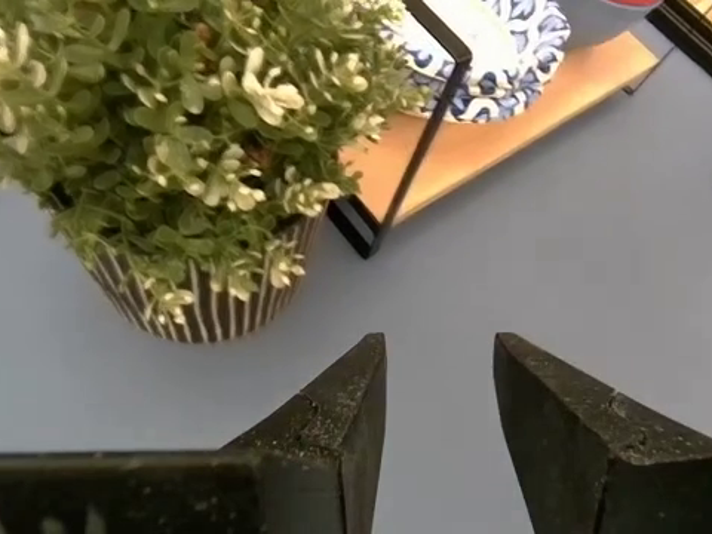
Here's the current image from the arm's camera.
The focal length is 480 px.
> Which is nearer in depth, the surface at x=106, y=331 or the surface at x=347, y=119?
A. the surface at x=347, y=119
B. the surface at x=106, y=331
A.
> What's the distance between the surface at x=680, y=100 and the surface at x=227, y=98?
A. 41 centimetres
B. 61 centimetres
B.
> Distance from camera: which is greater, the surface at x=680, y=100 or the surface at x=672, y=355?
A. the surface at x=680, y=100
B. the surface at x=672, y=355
A.
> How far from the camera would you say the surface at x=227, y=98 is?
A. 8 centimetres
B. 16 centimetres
B.
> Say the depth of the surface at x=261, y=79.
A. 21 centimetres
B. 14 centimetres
B.
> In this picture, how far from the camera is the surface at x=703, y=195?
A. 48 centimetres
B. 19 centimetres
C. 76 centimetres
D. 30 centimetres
A.
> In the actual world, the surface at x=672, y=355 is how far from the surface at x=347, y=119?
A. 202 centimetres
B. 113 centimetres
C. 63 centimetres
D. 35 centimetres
D.
